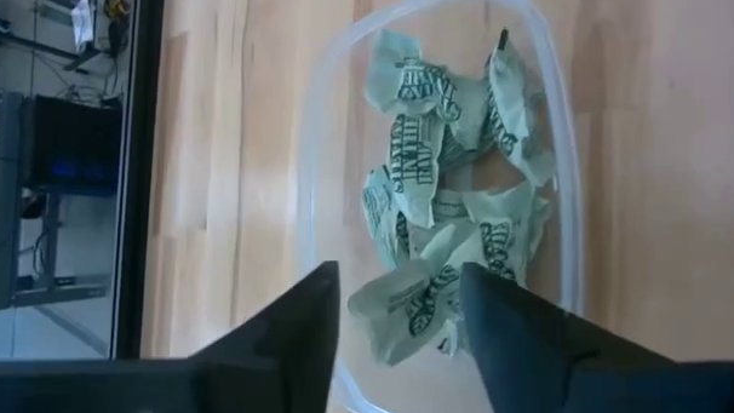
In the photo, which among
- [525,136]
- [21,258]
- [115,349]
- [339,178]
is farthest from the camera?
[21,258]

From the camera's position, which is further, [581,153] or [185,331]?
[185,331]

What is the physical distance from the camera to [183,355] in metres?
0.296

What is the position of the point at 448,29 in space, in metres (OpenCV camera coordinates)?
(0.036, -0.079, 0.175)

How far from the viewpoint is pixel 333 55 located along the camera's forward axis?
21.8cm

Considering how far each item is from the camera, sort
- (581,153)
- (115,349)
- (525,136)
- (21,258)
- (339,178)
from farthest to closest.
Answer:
1. (21,258)
2. (115,349)
3. (339,178)
4. (581,153)
5. (525,136)

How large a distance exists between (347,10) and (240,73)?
0.097m

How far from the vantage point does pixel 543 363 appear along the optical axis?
0.065m

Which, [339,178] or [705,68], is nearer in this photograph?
[705,68]

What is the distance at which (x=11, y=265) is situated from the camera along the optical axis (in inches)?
91.25

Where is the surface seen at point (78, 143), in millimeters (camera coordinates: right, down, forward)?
(-1607, -351, 2156)

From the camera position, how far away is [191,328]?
290 mm

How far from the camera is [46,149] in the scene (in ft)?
6.758

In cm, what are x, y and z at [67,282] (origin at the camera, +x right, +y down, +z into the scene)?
(-201.5, 51.2, 259.5)

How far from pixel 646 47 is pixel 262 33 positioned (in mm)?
216

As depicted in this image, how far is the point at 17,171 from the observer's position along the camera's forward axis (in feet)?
7.230

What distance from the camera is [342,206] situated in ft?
0.680

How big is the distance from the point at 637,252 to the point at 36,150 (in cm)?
265.6

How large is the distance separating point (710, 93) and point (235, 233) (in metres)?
0.247

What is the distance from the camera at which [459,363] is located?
16.2 cm

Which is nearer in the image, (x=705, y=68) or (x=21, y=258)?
(x=705, y=68)

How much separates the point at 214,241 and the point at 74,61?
10.778ft

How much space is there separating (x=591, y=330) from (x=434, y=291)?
0.059 meters
